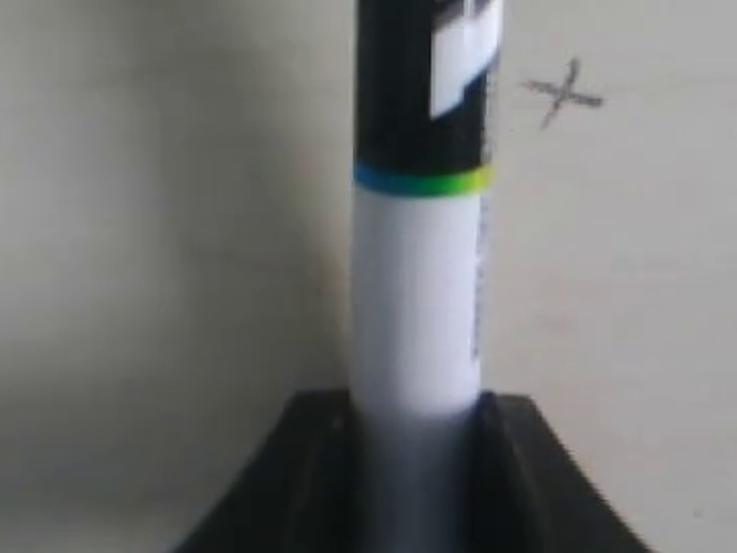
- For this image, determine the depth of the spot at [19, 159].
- Roughly 0.119 meters
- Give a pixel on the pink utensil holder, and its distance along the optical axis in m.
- No pink utensil holder visible
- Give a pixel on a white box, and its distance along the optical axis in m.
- Not in the image
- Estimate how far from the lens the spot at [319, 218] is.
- Roughly 0.122 meters
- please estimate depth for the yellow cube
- Yellow cube not found
